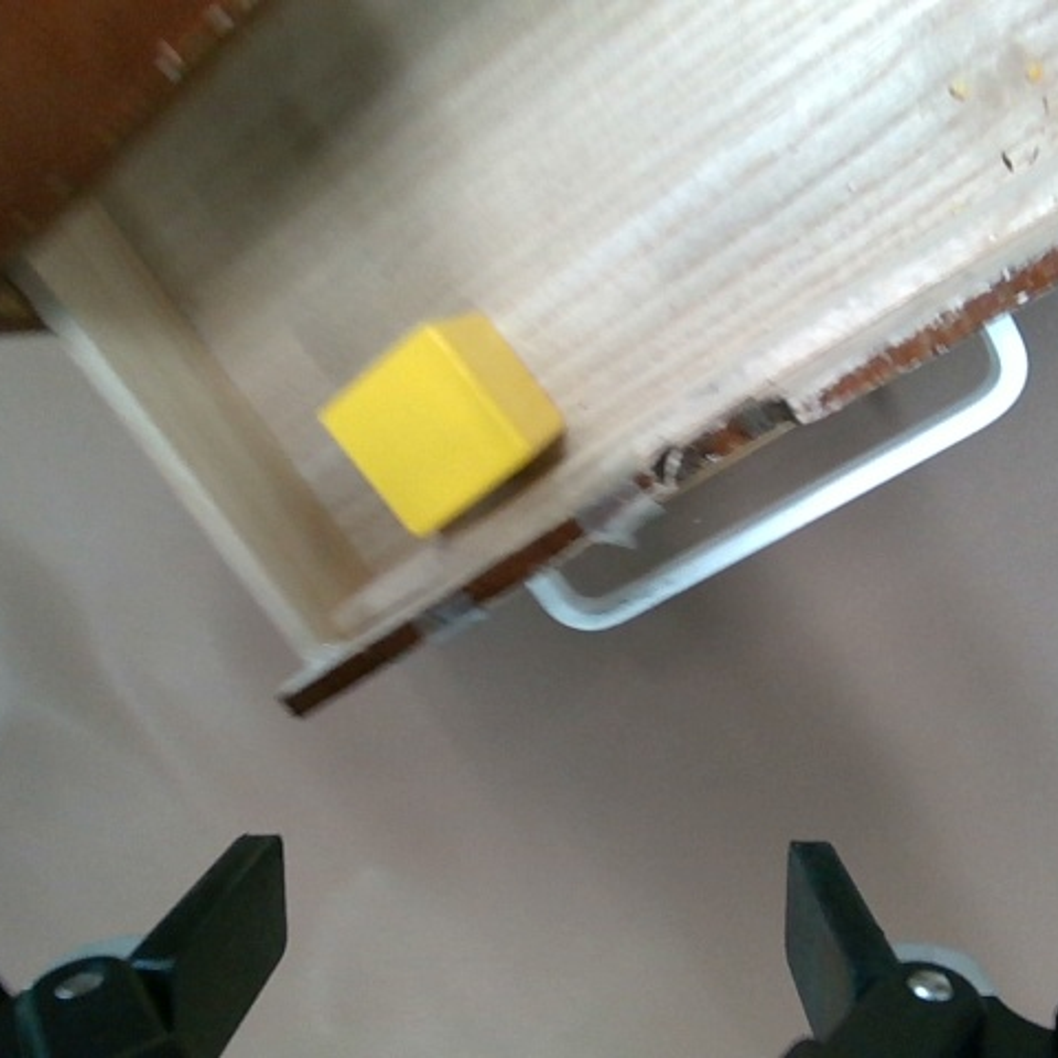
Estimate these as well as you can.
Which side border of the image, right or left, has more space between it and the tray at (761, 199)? left
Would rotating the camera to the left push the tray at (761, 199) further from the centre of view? yes
